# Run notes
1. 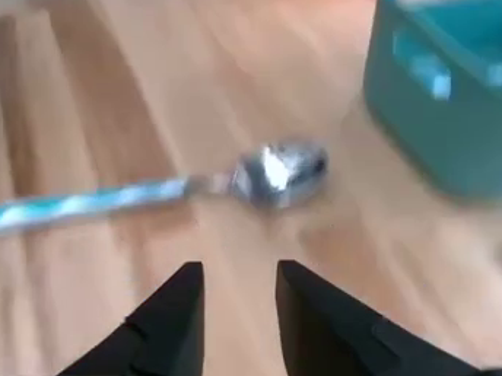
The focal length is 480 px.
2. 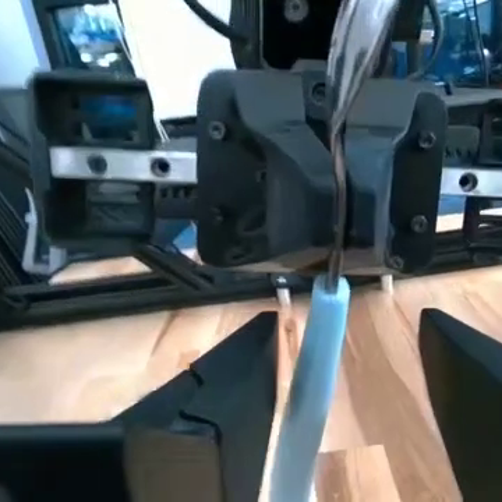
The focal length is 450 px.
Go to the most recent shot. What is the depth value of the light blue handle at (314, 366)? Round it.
9 centimetres.

